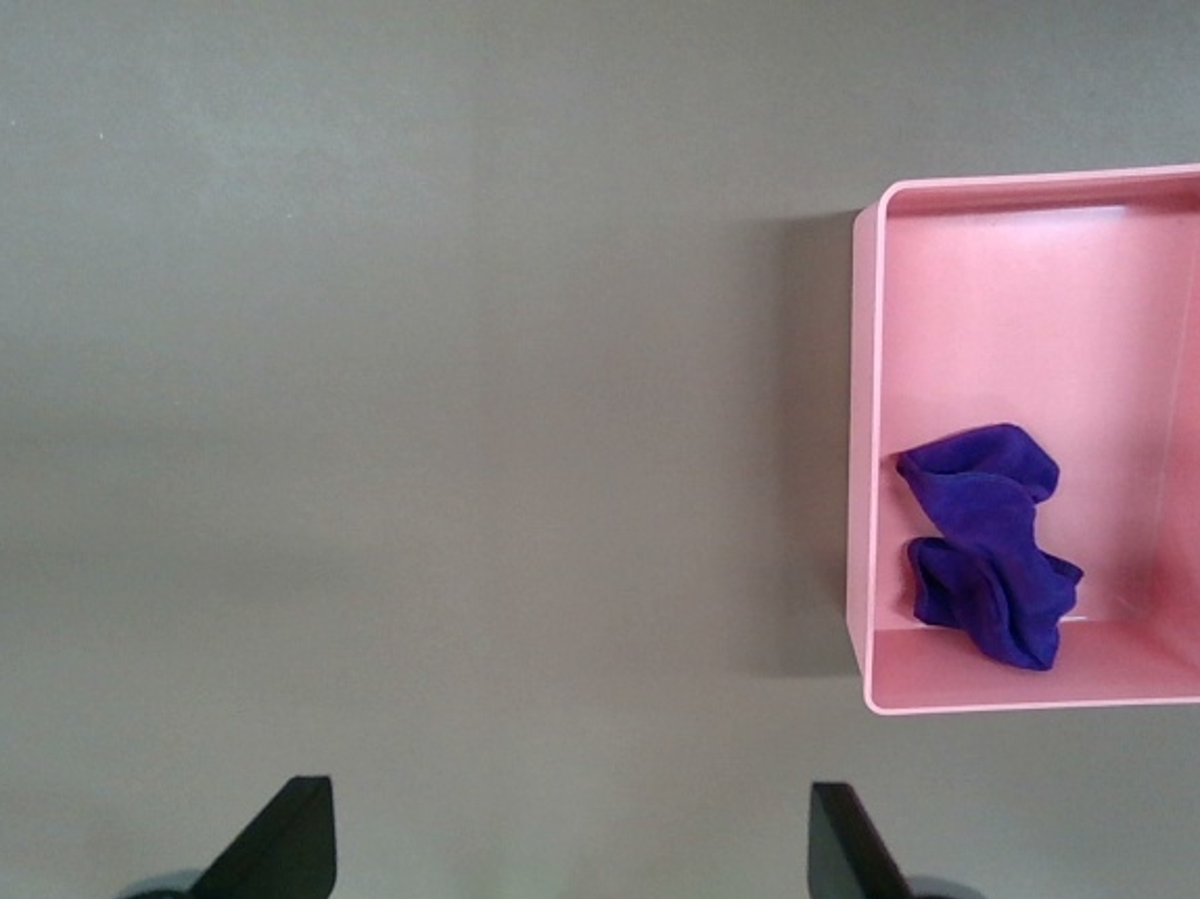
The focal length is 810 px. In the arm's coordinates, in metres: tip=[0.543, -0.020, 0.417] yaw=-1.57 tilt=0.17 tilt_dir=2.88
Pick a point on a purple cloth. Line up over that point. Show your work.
Purple cloth: at (979, 481)
Where the gripper would land: (638, 426)
Error right in the picture: about 0.227 m
Error up in the picture: about -0.031 m
Picture right, in the arm's axes = (cos(yaw), sin(yaw)) = (cos(-1.57), sin(-1.57)) = (0.001, -1.000)
Picture up, in the arm's axes = (-sin(yaw), cos(yaw)) = (1.000, 0.001)
Move = error right * picture right + error up * picture up = 0.227 * (0.001, -1.000) + (-0.031) * (1.000, 0.001) = (-0.031, -0.227) m
Target = tip + move = (0.543, -0.020) + (-0.031, -0.227) = (0.512, -0.247) m
Length of the move = sqrt((-0.031)^2 + (-0.227)^2) = 0.229 m
Lined up before the move (within 0.02 m)? 0.229 >= 0.02, so no
